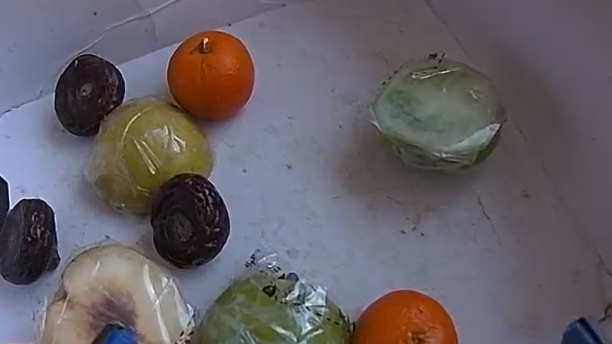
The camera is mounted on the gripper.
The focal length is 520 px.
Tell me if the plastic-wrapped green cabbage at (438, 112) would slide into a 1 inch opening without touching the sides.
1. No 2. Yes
1
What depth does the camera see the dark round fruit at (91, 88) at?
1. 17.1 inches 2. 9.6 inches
2
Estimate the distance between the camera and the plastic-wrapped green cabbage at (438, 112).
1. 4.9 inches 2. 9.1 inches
2
